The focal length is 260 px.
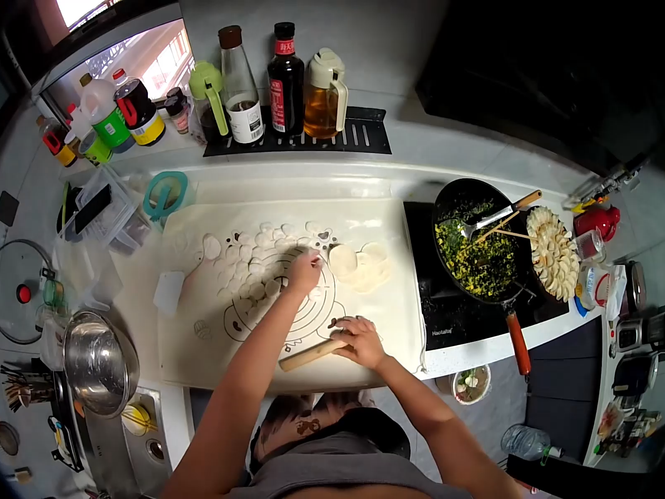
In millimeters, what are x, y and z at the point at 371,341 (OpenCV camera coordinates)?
(89, 207, 548)

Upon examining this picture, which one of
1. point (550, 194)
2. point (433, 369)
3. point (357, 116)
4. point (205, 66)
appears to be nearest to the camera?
point (205, 66)

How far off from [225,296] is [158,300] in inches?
7.97

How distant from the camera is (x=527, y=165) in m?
0.769

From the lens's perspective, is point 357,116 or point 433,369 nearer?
point 357,116

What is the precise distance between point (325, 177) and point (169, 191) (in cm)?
44.8

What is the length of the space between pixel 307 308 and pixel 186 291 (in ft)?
1.066

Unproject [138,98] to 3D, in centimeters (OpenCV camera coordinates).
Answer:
(-48.4, -38.4, 41.9)

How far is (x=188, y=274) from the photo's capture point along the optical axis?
597 mm

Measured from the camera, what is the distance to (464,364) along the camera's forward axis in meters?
0.608

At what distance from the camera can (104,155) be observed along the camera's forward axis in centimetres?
50.4

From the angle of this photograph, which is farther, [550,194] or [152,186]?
[550,194]

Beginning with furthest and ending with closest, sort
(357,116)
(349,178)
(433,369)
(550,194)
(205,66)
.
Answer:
1. (550,194)
2. (349,178)
3. (433,369)
4. (357,116)
5. (205,66)

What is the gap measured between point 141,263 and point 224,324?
31.8 centimetres

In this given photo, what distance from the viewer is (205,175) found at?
680 mm

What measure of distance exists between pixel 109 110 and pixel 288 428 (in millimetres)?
902

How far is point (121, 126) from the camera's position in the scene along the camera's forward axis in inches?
18.14

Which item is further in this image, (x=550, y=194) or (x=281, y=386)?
(x=550, y=194)

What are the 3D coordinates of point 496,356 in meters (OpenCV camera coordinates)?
(0.506, 0.326, 0.618)

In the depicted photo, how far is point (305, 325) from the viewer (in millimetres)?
608

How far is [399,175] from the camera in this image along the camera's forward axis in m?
0.737

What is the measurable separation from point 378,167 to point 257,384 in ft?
2.079

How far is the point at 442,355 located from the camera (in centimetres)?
60.7
